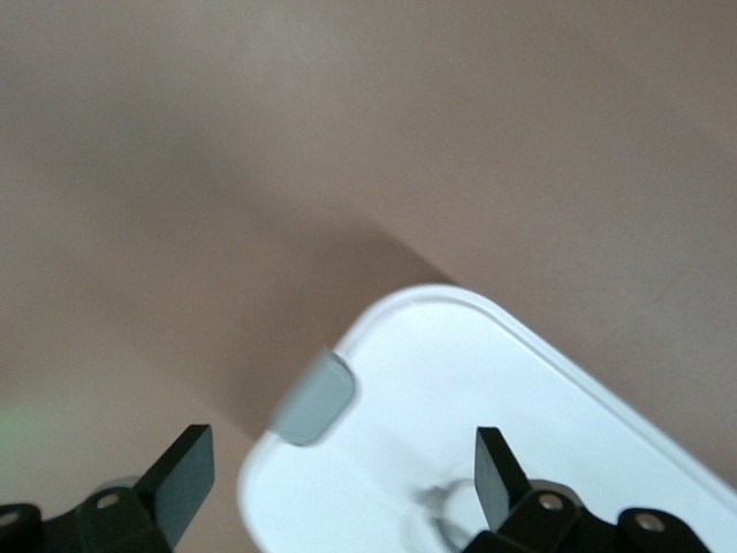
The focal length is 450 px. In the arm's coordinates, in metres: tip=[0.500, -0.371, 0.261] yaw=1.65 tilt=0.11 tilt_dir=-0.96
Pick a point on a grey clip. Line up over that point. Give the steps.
Grey clip: pixel (313, 396)
Spot straight below the gripper: (372, 358)
Gap right in the image ≈ -0.036 m
Gap up in the image ≈ -0.024 m
Image right, in the arm's axes = (cos(yaw), sin(yaw)) = (cos(1.65), sin(1.65)) = (-0.079, 0.997)
Image up, in the arm's axes = (-sin(yaw), cos(yaw)) = (-0.997, -0.079)
Move = gap right × image right + gap up × image up = -0.036 × (-0.079, 0.997) + (-0.024) × (-0.997, -0.079) = (0.027, -0.034) m
Target = tip + move = (0.500, -0.371) + (0.027, -0.034) = (0.527, -0.405) m
Length of the move = √(0.027² + (-0.034)²) = 0.043 m
Lined up already (within 0.02 m)? 0.043 ≥ 0.02, so no
